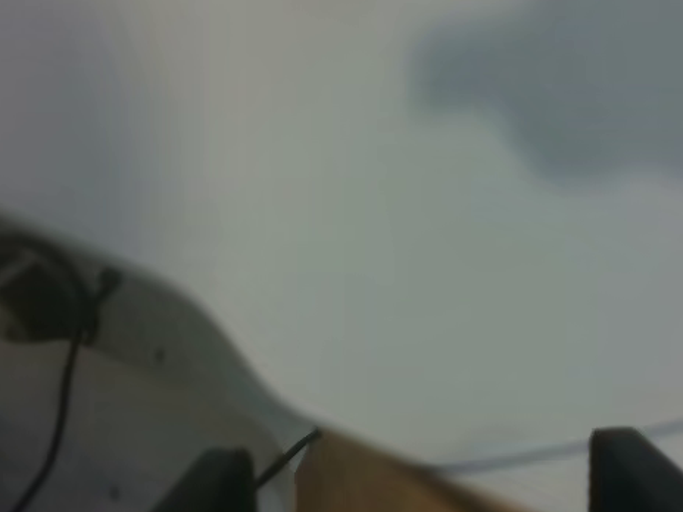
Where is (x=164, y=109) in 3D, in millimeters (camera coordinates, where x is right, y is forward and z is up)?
(-55, 283, 46)

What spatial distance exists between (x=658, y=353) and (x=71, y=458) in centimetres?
32.8

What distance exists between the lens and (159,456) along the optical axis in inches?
19.57

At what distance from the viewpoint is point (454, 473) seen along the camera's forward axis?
0.31 m

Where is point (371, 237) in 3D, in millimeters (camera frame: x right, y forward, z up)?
(10, 291, 6)

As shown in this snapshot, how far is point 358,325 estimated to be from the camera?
300 mm

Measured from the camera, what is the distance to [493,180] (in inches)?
11.15

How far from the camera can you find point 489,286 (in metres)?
0.29

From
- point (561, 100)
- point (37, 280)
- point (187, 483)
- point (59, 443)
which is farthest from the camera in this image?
point (37, 280)

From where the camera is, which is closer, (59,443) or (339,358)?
(339,358)

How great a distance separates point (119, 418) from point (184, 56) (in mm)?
280

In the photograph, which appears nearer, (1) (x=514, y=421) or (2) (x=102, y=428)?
(1) (x=514, y=421)

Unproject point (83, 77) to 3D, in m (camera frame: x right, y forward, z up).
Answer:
(-0.079, 0.281, 0.055)

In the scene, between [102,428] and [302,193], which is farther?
[102,428]

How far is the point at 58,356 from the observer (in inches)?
20.31

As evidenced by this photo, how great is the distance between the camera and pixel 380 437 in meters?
0.31

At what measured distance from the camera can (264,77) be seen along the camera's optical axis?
27.8 centimetres

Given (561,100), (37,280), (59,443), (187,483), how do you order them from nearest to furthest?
(187,483) < (561,100) < (59,443) < (37,280)

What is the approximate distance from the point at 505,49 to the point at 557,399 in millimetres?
119

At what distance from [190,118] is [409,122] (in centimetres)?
6.9

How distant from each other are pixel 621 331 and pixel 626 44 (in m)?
0.09

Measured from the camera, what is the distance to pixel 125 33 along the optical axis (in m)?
0.28

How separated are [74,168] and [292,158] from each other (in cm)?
6.9
